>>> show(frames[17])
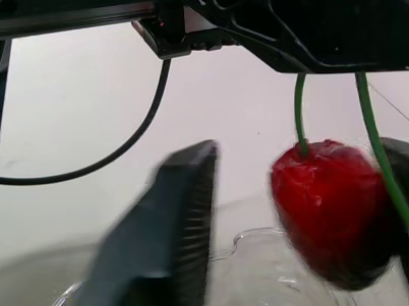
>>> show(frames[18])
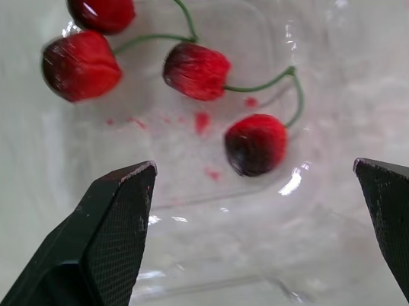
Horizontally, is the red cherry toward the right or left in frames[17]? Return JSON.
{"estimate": "right"}
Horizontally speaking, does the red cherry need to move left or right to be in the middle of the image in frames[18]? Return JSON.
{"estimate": "right"}
